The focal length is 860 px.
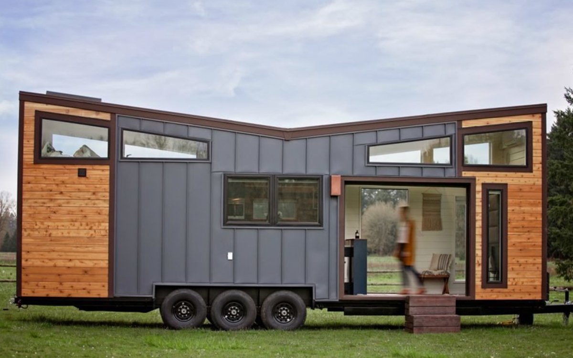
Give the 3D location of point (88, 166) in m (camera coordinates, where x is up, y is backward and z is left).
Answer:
(0.19, -13.66, 3.16)

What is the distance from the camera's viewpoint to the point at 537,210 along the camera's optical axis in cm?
1452

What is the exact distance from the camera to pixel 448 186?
14570 mm

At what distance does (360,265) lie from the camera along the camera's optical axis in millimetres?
14547

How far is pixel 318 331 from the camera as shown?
13.9 metres

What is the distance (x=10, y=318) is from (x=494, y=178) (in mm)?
8456

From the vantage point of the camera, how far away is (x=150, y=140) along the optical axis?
45.4 ft

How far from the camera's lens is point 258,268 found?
543 inches

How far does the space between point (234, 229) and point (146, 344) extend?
2912 millimetres

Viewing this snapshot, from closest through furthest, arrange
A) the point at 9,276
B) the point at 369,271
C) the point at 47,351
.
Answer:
1. the point at 47,351
2. the point at 9,276
3. the point at 369,271

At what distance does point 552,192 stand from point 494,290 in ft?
95.4

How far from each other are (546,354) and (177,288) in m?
5.79

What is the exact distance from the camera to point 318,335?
1302 cm

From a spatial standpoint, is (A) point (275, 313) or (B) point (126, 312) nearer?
(A) point (275, 313)

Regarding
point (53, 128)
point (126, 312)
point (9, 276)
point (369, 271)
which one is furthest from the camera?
point (369, 271)

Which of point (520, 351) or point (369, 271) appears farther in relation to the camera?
point (369, 271)

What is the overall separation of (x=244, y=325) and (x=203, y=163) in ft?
8.79

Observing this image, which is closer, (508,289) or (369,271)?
(508,289)

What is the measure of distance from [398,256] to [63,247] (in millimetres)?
5515

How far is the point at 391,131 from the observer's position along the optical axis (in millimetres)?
14102

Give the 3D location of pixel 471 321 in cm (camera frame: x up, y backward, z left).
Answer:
(-273, -1633, -353)

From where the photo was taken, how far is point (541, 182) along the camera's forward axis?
14586 mm

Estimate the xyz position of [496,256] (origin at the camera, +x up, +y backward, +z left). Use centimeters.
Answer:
(-131, -1445, -354)
